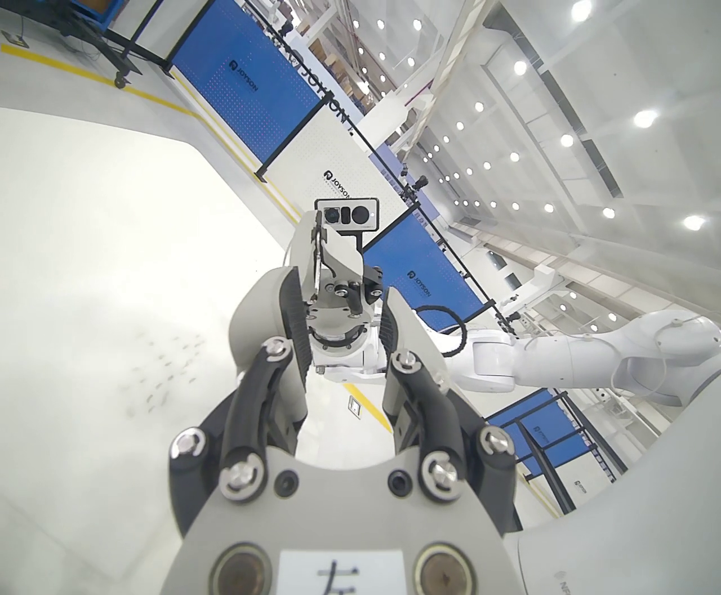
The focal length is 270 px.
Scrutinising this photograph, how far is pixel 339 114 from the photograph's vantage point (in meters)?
2.557

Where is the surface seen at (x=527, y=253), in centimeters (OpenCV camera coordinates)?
(367.6, -91.4, 550.0)

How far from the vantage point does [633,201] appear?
3.309m

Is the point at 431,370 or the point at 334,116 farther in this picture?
the point at 334,116

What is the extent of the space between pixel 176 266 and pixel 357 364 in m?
0.281

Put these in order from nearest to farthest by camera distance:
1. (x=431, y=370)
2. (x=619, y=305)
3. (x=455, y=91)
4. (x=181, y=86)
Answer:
(x=431, y=370) < (x=181, y=86) < (x=619, y=305) < (x=455, y=91)

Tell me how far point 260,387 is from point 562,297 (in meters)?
6.464

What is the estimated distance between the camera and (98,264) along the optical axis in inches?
10.79

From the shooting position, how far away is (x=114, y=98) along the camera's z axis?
1.674 meters

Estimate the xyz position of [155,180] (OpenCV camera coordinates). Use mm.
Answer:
(-323, -194, 430)

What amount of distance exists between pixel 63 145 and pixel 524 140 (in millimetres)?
5590

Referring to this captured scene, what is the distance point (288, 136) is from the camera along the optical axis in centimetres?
262.0

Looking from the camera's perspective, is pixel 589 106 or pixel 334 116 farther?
pixel 589 106

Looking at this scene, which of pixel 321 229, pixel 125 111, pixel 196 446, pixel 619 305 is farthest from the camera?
pixel 619 305

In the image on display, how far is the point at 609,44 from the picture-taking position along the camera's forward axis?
2.238 m

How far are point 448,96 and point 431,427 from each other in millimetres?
6498

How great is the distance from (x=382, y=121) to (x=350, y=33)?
255.5cm

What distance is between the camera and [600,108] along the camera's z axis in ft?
9.308

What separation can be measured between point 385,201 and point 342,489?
283.1 centimetres

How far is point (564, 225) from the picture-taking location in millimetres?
4914

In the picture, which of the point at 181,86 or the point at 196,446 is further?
the point at 181,86

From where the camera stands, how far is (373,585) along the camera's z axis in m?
0.045

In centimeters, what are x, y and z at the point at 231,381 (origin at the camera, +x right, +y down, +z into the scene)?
(-14.9, 10.4, 33.1)
